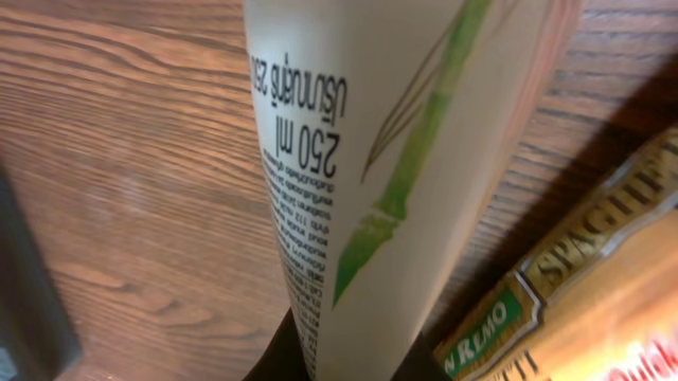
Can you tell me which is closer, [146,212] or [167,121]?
[167,121]

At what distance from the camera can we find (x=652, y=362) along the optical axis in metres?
0.09

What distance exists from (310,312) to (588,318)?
0.281ft

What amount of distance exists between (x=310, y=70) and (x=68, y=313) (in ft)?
1.08

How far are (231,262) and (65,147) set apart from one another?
12.0cm

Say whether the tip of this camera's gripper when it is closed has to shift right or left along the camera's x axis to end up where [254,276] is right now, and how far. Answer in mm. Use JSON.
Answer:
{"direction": "left", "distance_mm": 48}

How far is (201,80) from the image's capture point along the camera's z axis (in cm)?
15.5

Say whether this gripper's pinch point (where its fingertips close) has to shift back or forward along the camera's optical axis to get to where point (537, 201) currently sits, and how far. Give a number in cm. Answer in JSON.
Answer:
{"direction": "forward", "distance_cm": 3.8}

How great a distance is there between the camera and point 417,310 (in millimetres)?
68

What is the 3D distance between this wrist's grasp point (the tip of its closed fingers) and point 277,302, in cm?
11.3

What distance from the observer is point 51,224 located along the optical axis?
23.6 centimetres

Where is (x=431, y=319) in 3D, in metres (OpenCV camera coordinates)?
(0.045, 0.064, 0.171)

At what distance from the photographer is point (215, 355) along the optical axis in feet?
0.78

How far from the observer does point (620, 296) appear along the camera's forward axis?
94 mm

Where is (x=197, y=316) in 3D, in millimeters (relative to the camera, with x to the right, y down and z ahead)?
(-95, 83, 227)

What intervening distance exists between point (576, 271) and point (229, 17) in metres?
0.16

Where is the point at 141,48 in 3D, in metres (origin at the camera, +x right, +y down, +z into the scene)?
(-0.092, -0.066, 0.158)

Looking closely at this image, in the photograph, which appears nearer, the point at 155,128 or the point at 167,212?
the point at 155,128

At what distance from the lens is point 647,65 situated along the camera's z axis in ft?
0.35

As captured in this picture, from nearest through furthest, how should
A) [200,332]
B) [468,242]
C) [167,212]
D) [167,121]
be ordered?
[468,242] → [167,121] → [167,212] → [200,332]

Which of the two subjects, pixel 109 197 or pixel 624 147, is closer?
pixel 624 147

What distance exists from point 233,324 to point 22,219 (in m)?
0.17

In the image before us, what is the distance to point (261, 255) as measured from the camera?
0.19m

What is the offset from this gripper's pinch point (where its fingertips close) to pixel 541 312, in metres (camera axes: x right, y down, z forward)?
(0.067, 0.006, 0.017)

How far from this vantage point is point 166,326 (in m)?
0.24

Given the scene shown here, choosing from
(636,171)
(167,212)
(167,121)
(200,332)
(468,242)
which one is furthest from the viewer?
(200,332)

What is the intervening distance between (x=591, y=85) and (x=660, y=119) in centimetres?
2.4
